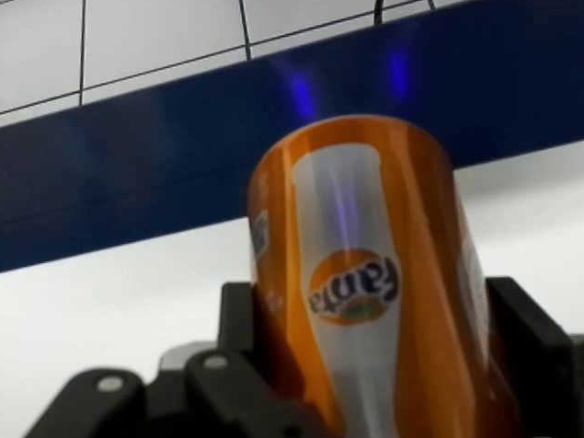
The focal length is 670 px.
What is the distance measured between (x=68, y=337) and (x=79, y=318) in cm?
1.7

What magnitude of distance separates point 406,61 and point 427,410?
15.7 centimetres

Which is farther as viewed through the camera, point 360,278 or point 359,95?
point 359,95

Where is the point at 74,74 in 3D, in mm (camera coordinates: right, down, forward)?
(-262, -174, 800)

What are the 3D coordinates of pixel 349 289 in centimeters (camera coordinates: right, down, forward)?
(1.2, 1.5, 14.0)

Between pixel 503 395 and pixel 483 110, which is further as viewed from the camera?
pixel 483 110

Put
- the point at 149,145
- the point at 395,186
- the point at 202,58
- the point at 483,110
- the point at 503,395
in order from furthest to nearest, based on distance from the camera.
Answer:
the point at 202,58, the point at 149,145, the point at 483,110, the point at 395,186, the point at 503,395

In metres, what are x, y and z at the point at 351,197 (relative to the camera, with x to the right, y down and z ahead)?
(0.013, -0.005, 0.153)

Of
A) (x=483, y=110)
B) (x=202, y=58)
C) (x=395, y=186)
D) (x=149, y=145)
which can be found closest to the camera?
(x=395, y=186)

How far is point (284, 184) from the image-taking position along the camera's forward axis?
164mm

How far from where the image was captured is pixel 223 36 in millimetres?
780

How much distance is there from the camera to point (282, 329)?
144 mm

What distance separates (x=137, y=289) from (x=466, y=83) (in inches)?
5.61

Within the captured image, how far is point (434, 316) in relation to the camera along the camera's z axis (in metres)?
0.137

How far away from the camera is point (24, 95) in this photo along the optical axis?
80.0 centimetres

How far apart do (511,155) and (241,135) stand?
0.307ft

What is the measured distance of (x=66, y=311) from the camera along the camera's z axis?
0.265m

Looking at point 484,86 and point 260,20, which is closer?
point 484,86

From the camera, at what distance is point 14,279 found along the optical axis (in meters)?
0.241

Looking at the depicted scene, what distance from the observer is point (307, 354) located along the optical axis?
0.136 meters

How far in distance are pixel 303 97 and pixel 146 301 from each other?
0.101 metres

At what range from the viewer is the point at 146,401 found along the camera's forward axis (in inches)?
4.56

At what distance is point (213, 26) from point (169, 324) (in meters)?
0.575
